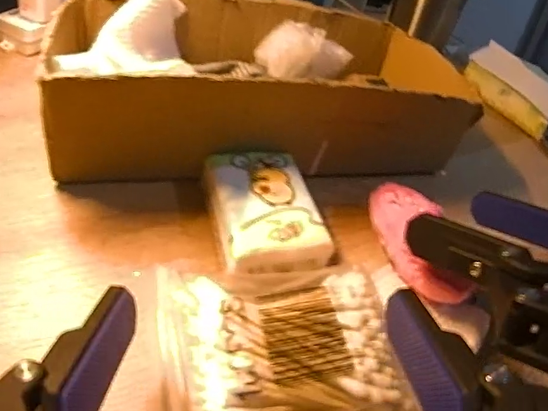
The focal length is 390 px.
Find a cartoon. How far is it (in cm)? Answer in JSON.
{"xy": [270, 215], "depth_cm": 16.7}
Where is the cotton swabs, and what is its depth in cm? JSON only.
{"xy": [286, 354], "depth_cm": 11.4}
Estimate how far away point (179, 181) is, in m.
0.207
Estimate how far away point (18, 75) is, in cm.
25.8
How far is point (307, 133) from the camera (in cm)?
19.7
